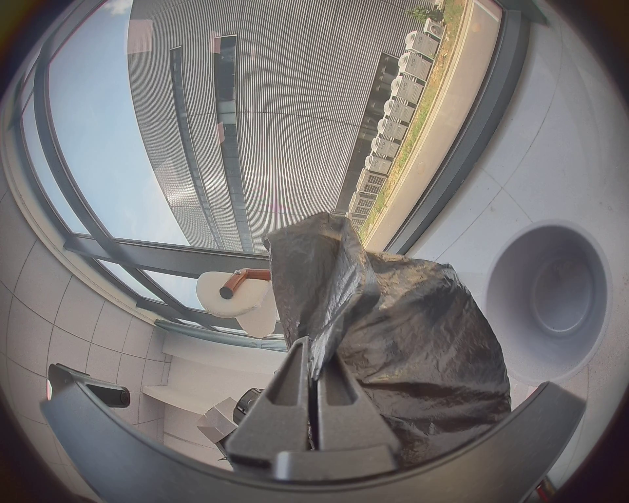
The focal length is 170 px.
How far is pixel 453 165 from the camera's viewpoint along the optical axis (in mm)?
408

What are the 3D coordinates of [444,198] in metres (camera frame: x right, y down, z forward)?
(0.449, -0.181, 0.480)

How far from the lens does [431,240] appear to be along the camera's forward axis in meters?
0.568

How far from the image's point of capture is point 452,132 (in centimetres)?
37.6

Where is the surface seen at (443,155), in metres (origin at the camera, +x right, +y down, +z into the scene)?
(0.439, -0.325, 0.440)

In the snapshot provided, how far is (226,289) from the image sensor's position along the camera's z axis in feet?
1.024

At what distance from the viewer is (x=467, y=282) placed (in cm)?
39.6

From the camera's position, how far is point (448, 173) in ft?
1.416

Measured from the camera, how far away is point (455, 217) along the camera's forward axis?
1.504 feet

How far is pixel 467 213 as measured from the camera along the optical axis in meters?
0.410

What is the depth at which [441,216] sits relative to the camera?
0.524 meters

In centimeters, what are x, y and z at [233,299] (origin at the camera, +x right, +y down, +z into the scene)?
(-16.2, 9.7, 31.3)
